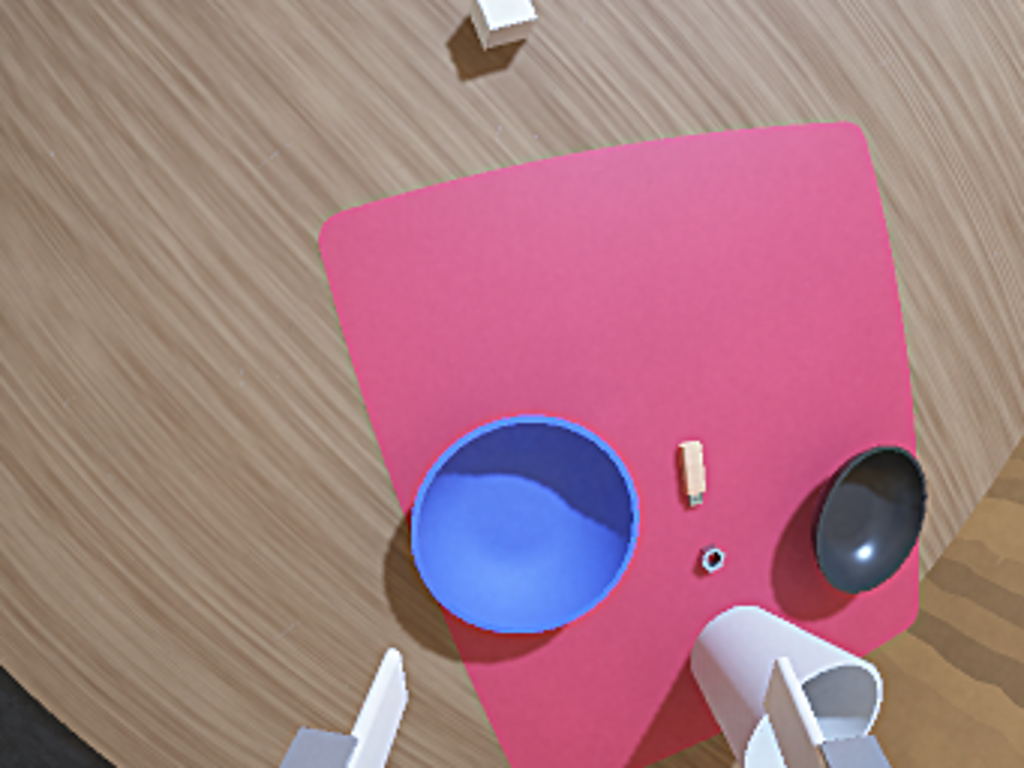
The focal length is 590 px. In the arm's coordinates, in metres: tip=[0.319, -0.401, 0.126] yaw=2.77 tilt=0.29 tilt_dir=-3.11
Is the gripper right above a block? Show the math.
Block: at (502, 13)
Spot straight below the gripper: (505, 519)
Error right in the image ≈ -0.009 m
Error up in the image ≈ 0.238 m
Image right, in the arm's axes = (cos(yaw), sin(yaw)) = (cos(2.77), sin(2.77)) = (-0.932, 0.363)
Image up, in the arm's axes = (-sin(yaw), cos(yaw)) = (-0.363, -0.932)
Move = error right * image right + error up * image up = -0.009 * (-0.932, 0.363) + 0.238 * (-0.363, -0.932) = (-0.078, -0.225) m
Target = tip + move = (0.319, -0.401) + (-0.078, -0.225) = (0.241, -0.626) m
Length of the move = sqrt((-0.078)^2 + (-0.225)^2) = 0.238 m
Lined up (within 0.02 m)? 0.238 >= 0.02, so no
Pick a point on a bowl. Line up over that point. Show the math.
Bowl: at (524, 523)
Spot straight below the gripper: (505, 519)
Error right in the image ≈ 0.010 m
Error up in the image ≈ -0.003 m
Image right, in the arm's axes = (cos(yaw), sin(yaw)) = (cos(2.77), sin(2.77)) = (-0.932, 0.363)
Image up, in the arm's axes = (-sin(yaw), cos(yaw)) = (-0.363, -0.932)
Move = error right * image right + error up * image up = 0.010 * (-0.932, 0.363) + (-0.003) * (-0.363, -0.932) = (-0.008, 0.006) m
Target = tip + move = (0.319, -0.401) + (-0.008, 0.006) = (0.311, -0.395) m
Length of the move = sqrt((-0.008)^2 + 0.006^2) = 0.010 m
Lined up before the move (within 0.02 m)? 0.010 < 0.02, so yes
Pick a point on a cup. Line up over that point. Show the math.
Cup: at (743, 673)
Spot straight below the gripper: (505, 519)
Error right in the image ≈ 0.111 m
Error up in the image ≈ -0.075 m
Image right, in the arm's axes = (cos(yaw), sin(yaw)) = (cos(2.77), sin(2.77)) = (-0.932, 0.363)
Image up, in the arm's axes = (-sin(yaw), cos(yaw)) = (-0.363, -0.932)
Move = error right * image right + error up * image up = 0.111 * (-0.932, 0.363) + (-0.075) * (-0.363, -0.932) = (-0.076, 0.110) m
Target = tip + move = (0.319, -0.401) + (-0.076, 0.110) = (0.243, -0.291) m
Length of the move = sqrt((-0.076)^2 + 0.110^2) = 0.134 m
Lined up before the move (within 0.02 m)? 0.134 >= 0.02, so no
